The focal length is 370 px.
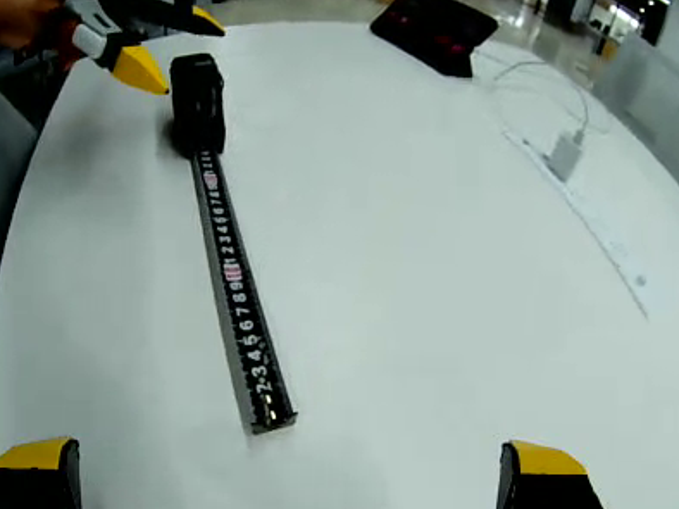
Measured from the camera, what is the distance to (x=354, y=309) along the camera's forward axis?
9.16 inches

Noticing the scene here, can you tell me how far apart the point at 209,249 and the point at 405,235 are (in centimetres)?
14.6

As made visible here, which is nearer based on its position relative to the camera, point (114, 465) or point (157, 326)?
point (114, 465)

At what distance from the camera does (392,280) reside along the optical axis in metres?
0.251

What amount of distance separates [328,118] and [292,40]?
0.260 metres

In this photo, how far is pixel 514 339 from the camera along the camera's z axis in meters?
0.237

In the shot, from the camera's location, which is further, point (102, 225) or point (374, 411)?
point (102, 225)

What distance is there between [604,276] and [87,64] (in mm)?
778

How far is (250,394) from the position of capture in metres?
0.180

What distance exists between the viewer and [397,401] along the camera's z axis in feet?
0.656

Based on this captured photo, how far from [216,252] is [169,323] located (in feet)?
0.185

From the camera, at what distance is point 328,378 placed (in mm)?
202

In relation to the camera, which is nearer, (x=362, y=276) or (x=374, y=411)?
(x=374, y=411)

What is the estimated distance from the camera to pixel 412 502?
0.164 meters

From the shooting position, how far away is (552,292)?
0.269 meters

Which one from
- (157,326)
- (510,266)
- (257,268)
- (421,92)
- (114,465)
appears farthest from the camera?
(421,92)

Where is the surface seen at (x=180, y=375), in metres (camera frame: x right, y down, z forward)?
(-0.090, 0.070, 0.187)

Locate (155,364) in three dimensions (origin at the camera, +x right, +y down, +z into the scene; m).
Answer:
(-0.106, 0.065, 0.188)

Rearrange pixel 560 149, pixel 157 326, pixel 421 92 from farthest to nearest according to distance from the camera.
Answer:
pixel 421 92 > pixel 560 149 > pixel 157 326

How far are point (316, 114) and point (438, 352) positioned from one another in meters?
0.266

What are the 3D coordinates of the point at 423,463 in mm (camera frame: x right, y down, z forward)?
(51, 116, 179)

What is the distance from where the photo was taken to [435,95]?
438mm

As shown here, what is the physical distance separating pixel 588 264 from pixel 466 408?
0.209m
